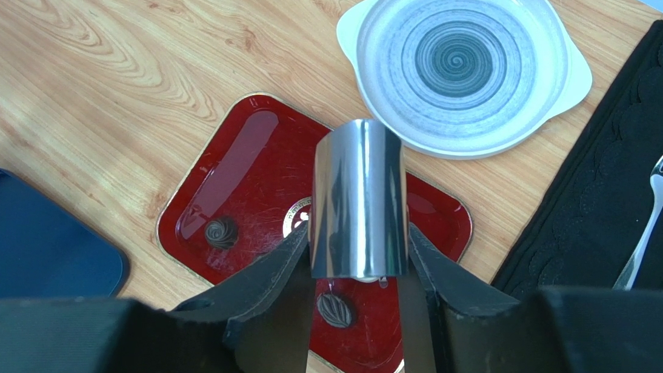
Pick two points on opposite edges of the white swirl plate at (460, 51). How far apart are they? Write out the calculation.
Real size ≈ 18.8 cm
Opposite edges: (373, 114), (550, 3)
Size in pixels = √((550 - 373)² + (114 - 3)²) = 209 px
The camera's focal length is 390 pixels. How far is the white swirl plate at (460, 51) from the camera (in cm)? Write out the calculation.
Distance from the camera = focal length · real size / size in pixels = 390 · 18.8 / 209 = 35.1 cm
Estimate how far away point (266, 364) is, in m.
0.07
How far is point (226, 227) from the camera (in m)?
0.34
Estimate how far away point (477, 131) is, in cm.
34.1
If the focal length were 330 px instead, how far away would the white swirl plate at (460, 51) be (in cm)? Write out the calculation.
Distance from the camera = focal length · real size / size in pixels = 330 · 18.8 / 209 = 29.7 cm
